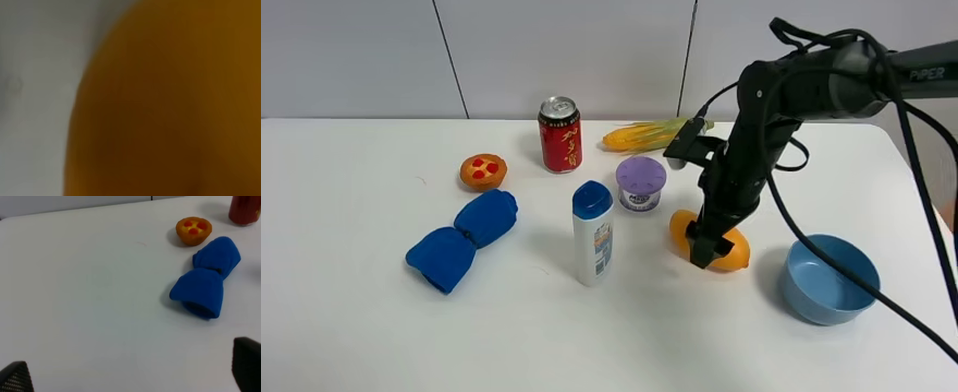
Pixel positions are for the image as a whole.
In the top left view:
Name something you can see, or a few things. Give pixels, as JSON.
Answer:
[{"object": "orange mango", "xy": [195, 151]}]

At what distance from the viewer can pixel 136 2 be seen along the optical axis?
0.147 metres

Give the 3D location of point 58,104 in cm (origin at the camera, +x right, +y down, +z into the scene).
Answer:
(-2.2, 0.2, 16.0)

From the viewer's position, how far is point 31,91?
161 millimetres

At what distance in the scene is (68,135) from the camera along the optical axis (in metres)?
0.153

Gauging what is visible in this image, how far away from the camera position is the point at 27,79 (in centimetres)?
16.0

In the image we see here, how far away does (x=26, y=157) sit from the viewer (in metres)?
0.164

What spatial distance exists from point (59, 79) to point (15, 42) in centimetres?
1.7

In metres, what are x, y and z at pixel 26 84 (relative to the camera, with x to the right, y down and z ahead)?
(-0.031, -0.004, 0.160)

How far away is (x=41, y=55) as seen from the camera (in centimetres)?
15.8

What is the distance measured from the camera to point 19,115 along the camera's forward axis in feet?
0.530

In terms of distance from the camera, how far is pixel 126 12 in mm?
145
